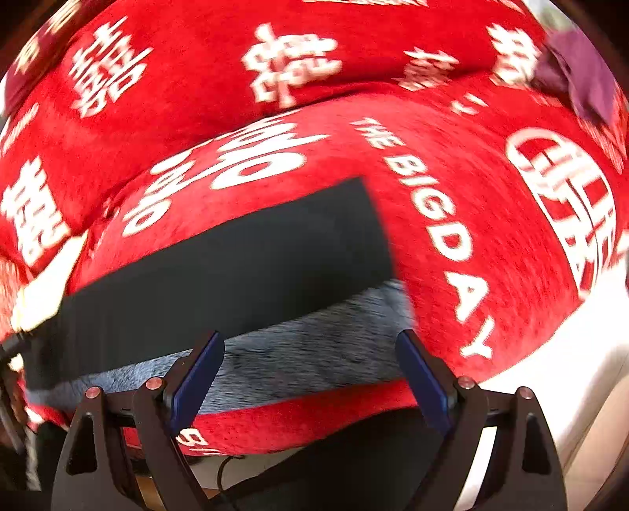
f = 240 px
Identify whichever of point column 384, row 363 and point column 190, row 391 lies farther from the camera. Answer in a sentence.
Point column 384, row 363, it's more distant.
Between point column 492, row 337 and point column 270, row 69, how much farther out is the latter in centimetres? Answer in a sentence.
My estimate is 16.9 cm.
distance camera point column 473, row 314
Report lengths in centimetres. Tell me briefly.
Maybe 14.6 cm.
